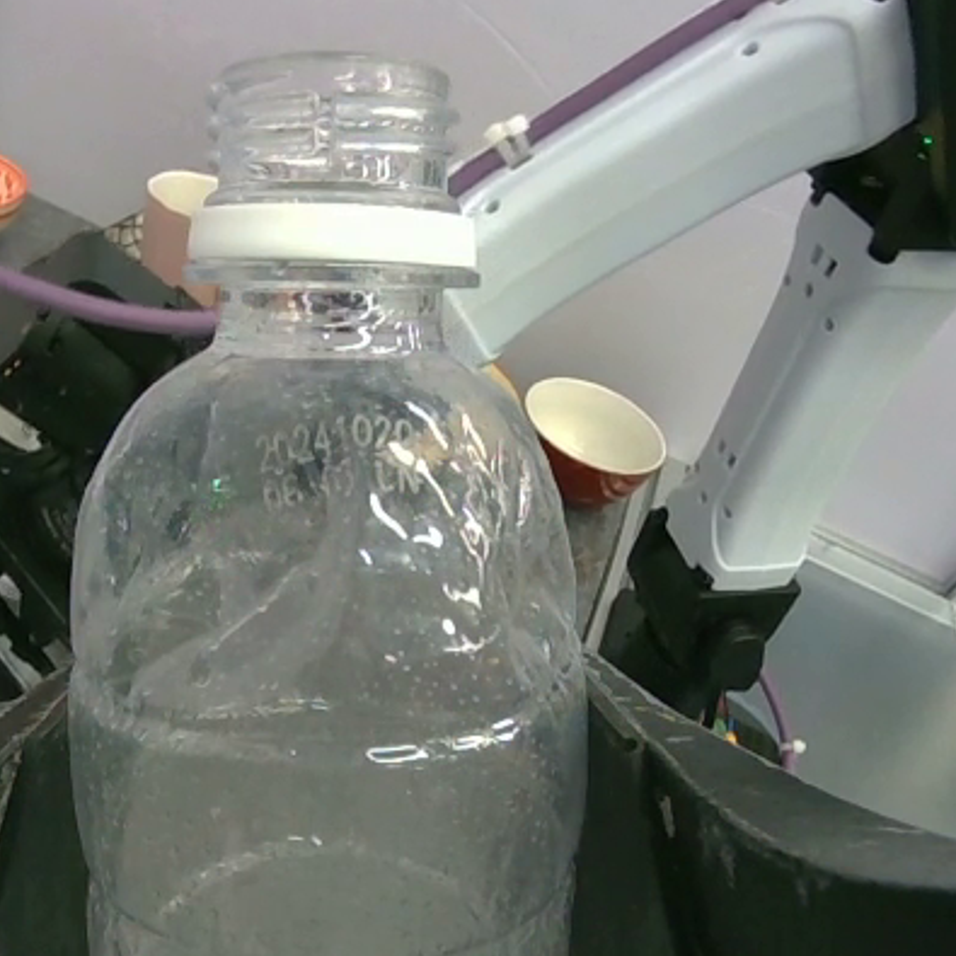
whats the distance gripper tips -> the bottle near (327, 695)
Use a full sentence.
Distance from the claw tips to the bottle near (327, 695) is estimated at 6.4 centimetres.

